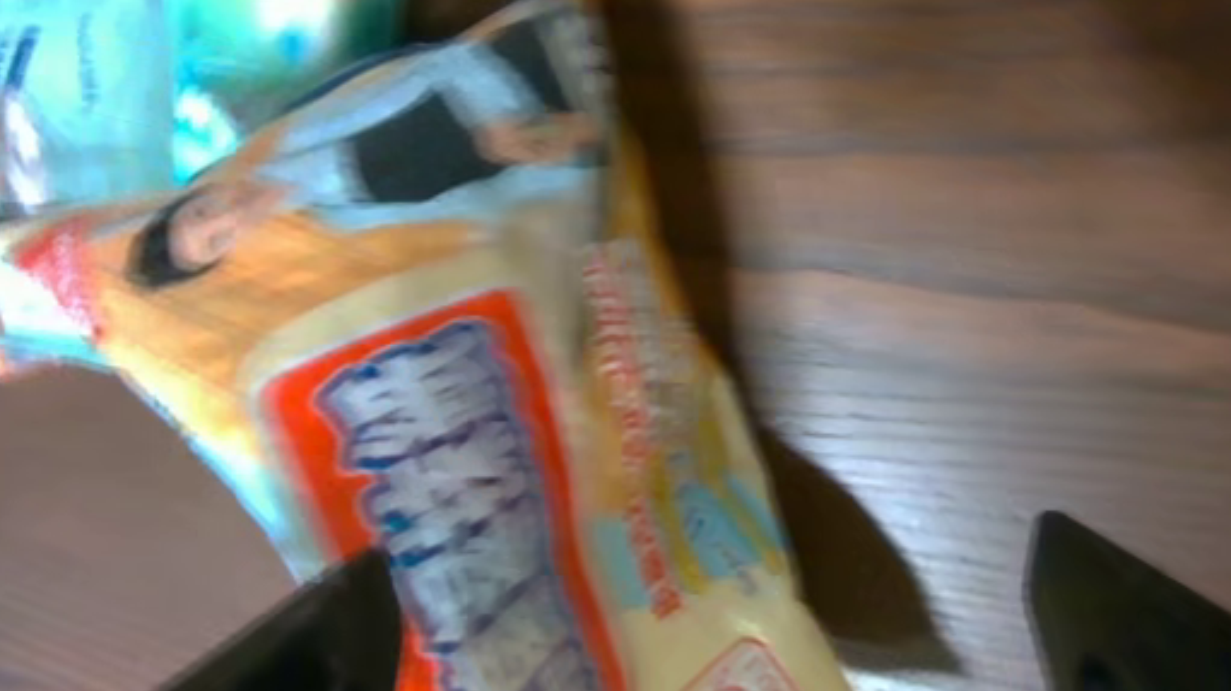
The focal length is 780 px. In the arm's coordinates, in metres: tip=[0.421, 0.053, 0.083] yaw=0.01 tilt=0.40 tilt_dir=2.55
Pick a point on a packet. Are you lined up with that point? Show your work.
Packet: at (386, 306)
Where the gripper would land: (827, 386)
Gap right in the picture ≈ -0.058 m
Gap up in the picture ≈ 0.029 m
Picture right, in the arm's axes = (cos(yaw), sin(yaw)) = (cos(0.01), sin(0.01)) = (1.000, 0.010)
Picture up, in the arm's axes = (-sin(yaw), cos(yaw)) = (-0.010, 1.000)
Move = gap right · picture right + gap up · picture up = -0.058 · (1.000, 0.010) + 0.029 · (-0.010, 1.000) = (-0.058, 0.028) m
Goal = tip + move = (0.421, 0.053) + (-0.058, 0.028) = (0.363, 0.081) m
Distance to move = √((-0.058)² + 0.028²) = 0.064 m
Lined up (within 0.02 m)? 0.064 ≥ 0.02, so no
